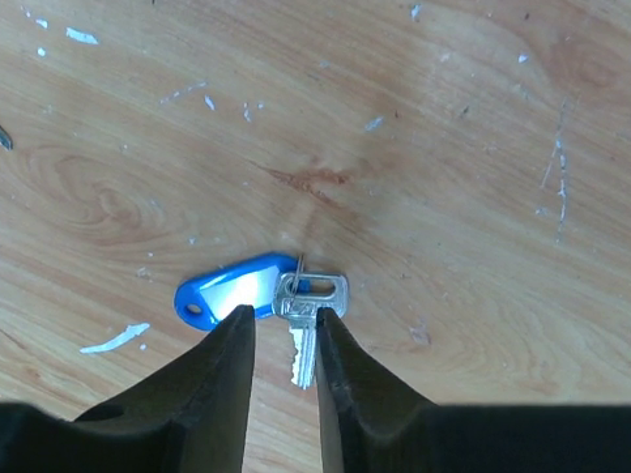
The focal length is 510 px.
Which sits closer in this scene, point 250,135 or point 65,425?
point 65,425

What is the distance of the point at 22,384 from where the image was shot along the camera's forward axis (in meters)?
0.206

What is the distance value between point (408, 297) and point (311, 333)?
0.118 feet

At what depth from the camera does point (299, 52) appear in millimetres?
134

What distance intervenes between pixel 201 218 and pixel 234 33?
0.056m

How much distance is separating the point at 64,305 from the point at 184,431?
13.8 cm

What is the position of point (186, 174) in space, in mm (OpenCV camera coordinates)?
(-39, -19, 153)

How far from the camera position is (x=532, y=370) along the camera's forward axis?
0.175 metres

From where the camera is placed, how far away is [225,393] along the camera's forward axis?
10.0cm

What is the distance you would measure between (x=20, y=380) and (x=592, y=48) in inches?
9.10

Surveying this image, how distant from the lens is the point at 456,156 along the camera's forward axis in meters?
0.143

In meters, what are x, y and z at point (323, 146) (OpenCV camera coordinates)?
(0.002, -0.025, 0.145)

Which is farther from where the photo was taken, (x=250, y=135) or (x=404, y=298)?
(x=404, y=298)

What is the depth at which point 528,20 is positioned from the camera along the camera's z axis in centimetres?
12.5

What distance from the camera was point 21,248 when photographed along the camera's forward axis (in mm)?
173

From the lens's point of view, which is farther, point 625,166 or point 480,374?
point 480,374

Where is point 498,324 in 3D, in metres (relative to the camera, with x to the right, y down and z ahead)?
(0.061, 0.029, 0.168)

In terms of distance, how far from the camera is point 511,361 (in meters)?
0.175

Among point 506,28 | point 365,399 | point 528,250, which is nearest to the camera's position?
point 365,399

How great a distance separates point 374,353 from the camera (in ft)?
0.588

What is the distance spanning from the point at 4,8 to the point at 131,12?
36 millimetres

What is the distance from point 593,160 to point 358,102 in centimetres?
6.6

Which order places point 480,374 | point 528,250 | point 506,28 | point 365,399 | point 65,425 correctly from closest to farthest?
1. point 65,425
2. point 365,399
3. point 506,28
4. point 528,250
5. point 480,374
